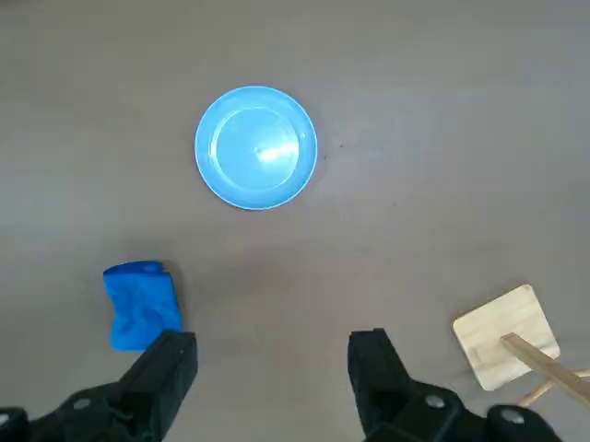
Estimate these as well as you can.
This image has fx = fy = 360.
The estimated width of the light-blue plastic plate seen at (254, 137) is 19.7 cm.
